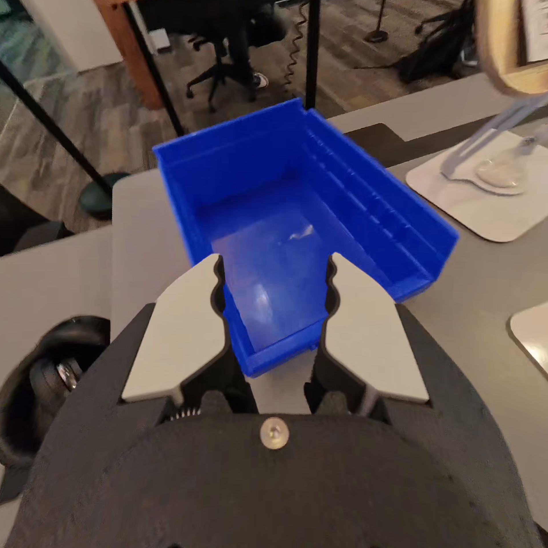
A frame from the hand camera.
Report the depth value at the spot at pixel (291, 90). A rough figure will do.
Answer: 7 ft
Camera-to-spot at pixel (92, 51) range? A rough figure will do.
Answer: 9 ft
Distance of the spot at pixel (523, 275) from the lens? A rough figure will do.
Answer: 1 ft
What's the depth of the spot at pixel (420, 53) in this frame? A rough figure will do.
Answer: 6 ft
